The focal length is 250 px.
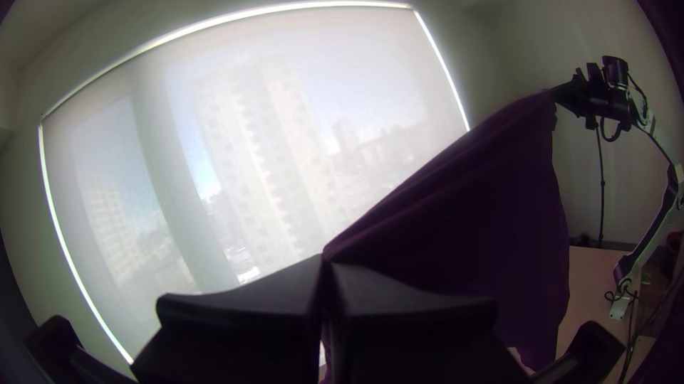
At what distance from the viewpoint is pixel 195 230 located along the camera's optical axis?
71.1cm

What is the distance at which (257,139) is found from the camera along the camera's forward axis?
771 mm

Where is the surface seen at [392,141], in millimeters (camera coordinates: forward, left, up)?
(930, -269, 220)

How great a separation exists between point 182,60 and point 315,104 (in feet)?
1.73

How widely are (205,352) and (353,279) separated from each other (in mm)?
50

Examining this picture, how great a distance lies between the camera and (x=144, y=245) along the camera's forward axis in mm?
647

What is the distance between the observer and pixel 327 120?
84.4cm

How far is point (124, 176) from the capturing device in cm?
62.1

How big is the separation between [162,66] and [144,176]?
39.9cm

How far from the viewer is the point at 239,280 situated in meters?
0.76

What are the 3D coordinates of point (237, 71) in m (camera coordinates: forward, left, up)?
(0.737, 0.302, 0.436)

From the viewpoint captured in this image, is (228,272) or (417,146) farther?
(417,146)

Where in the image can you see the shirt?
(471,242)

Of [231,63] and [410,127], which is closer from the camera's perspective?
[231,63]

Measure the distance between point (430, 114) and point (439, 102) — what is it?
103mm

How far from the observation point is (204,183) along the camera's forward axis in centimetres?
72.1

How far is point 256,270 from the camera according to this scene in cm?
78.0
